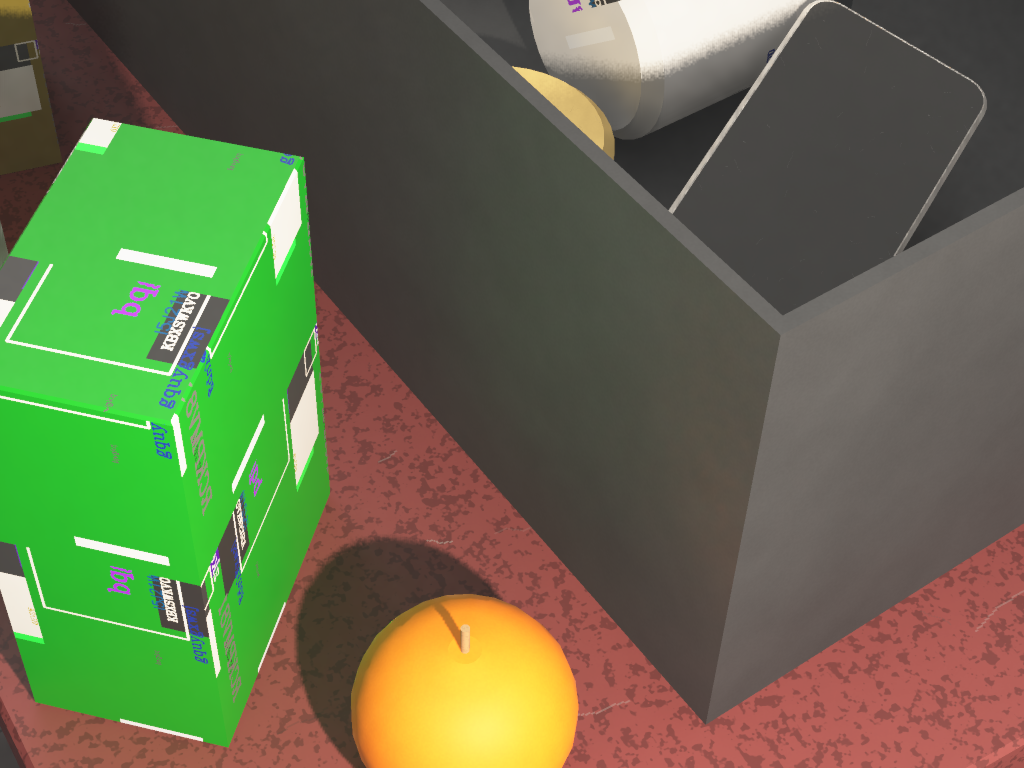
<question>What's the camera depth reading for point <14, 307> in cm? Reply in plain English.</question>
<answer>46.2 cm.</answer>
<question>Do you think point <616, 683> or the phone at <829, 157> is closer to the camera? Reply in plain English.</question>
<answer>Should be point <616, 683>.</answer>
<question>What's the depth to the box at <158, 426> in cm? Reply in plain English.</question>
<answer>I'd say 44.0 cm.</answer>
